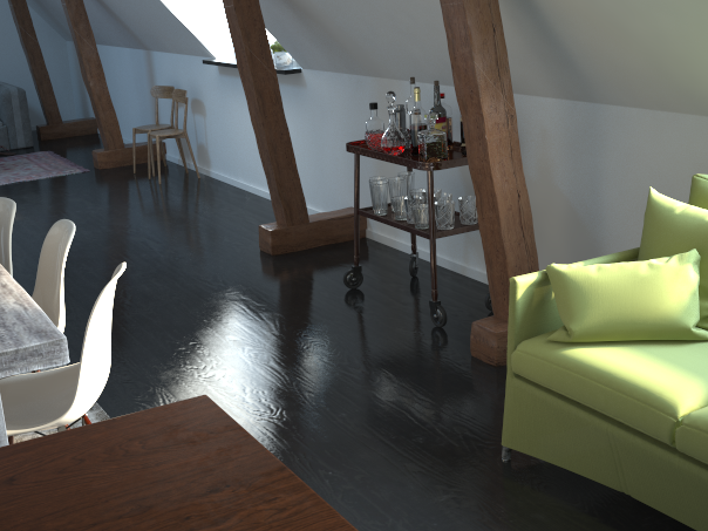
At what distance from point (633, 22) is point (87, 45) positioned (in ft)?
20.0

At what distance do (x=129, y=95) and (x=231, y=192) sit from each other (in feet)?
9.05

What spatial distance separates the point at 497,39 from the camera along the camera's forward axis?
12.4ft

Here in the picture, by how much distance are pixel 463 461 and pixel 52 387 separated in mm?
1313

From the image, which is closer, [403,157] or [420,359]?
[420,359]

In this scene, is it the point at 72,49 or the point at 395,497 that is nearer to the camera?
the point at 395,497

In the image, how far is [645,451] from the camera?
279 centimetres

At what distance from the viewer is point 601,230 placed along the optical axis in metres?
4.34

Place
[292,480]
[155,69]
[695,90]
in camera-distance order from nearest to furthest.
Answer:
[292,480]
[695,90]
[155,69]

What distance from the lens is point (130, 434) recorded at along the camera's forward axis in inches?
60.5

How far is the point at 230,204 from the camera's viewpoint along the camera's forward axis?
23.8ft

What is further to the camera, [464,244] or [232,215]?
[232,215]

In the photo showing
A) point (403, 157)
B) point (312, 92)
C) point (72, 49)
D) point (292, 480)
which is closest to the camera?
point (292, 480)

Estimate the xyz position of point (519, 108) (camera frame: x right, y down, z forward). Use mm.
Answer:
(738, -701, 4663)

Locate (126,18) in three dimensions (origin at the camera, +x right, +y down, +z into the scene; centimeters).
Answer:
(-191, -207, 861)

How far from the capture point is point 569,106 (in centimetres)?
438

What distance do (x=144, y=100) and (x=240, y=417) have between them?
6.21 meters

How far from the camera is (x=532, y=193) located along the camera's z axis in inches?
185

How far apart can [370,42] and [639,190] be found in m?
1.81

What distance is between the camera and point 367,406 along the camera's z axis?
3820 mm

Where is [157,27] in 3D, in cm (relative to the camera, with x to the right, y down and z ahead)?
(-155, -188, 814)

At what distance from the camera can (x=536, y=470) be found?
3279mm

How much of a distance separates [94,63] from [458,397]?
5919 millimetres
